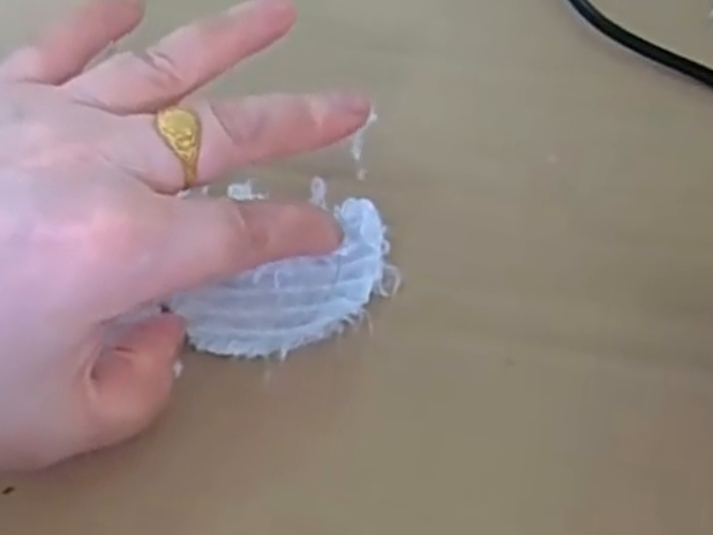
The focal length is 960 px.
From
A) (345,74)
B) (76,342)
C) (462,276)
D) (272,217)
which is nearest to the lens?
(76,342)

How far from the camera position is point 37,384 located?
21.7 cm

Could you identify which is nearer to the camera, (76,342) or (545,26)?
(76,342)

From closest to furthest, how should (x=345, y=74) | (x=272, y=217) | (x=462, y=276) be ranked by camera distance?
(x=272, y=217) → (x=462, y=276) → (x=345, y=74)

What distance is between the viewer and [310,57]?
0.316 m

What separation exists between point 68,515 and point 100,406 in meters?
0.037

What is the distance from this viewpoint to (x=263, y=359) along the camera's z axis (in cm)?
26.5

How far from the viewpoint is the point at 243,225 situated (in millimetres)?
241

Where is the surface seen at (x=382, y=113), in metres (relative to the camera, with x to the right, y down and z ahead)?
(0.008, -0.050, 0.307)

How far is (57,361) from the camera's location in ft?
0.716

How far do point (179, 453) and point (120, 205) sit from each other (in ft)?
0.233

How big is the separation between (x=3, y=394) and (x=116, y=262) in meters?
0.037

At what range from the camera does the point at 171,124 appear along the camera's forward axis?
0.236m

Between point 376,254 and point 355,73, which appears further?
point 355,73

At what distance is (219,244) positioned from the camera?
0.235 meters

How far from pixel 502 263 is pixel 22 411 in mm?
136

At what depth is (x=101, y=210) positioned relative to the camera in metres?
0.214

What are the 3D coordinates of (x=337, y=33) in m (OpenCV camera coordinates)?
(-0.007, -0.081, 0.325)

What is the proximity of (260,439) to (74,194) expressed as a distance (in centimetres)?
8.1

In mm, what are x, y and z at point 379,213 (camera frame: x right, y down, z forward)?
(7, -16, 283)

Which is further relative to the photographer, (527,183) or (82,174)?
(527,183)

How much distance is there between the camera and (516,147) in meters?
0.299

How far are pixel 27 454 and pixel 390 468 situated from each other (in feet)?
0.290
